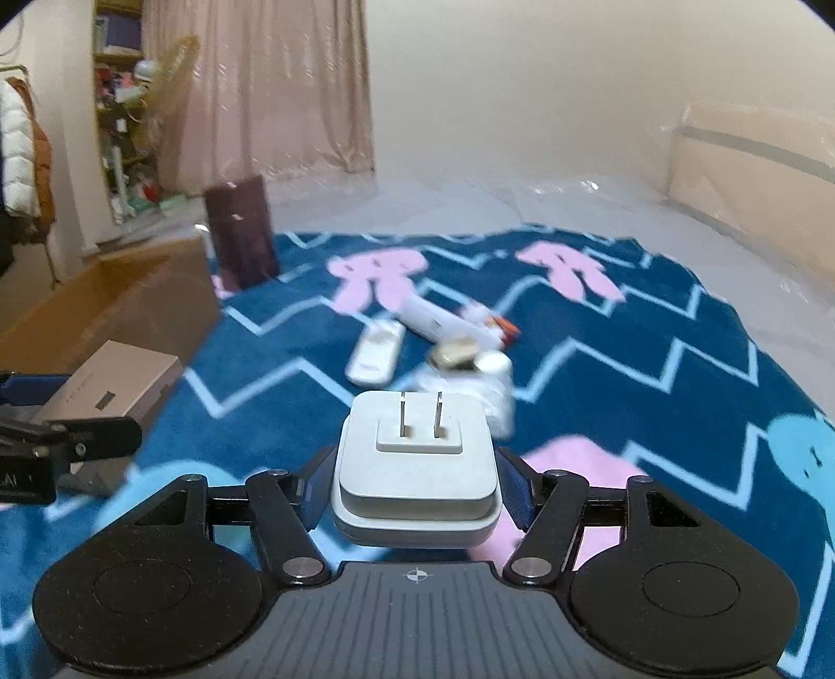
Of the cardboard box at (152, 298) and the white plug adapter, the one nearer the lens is the white plug adapter.
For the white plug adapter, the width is 49 millimetres.
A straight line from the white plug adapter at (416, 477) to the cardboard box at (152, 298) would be 380 millimetres long.
